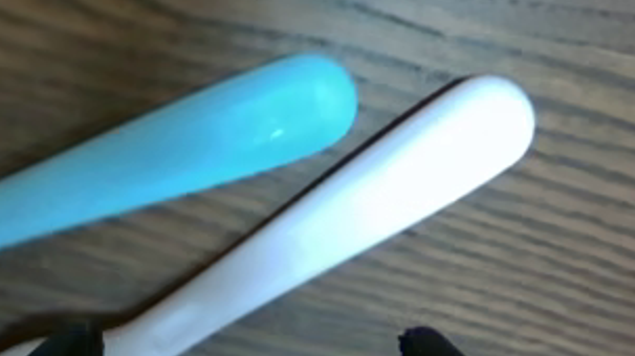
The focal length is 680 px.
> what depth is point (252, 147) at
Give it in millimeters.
145
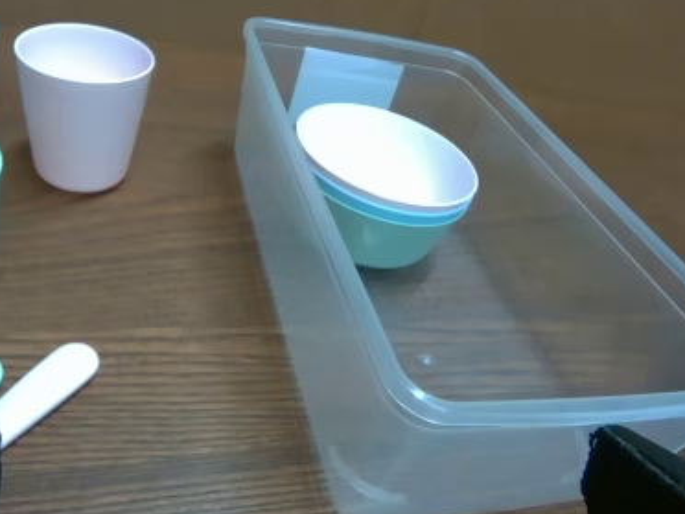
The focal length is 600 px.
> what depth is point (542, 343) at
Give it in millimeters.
382
